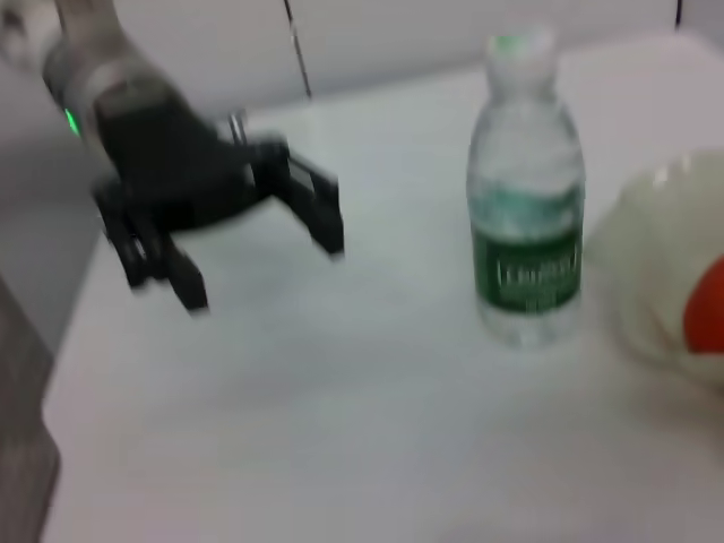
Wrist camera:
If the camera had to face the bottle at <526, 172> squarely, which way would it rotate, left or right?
right
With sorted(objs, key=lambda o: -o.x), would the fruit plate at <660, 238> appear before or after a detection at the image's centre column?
before
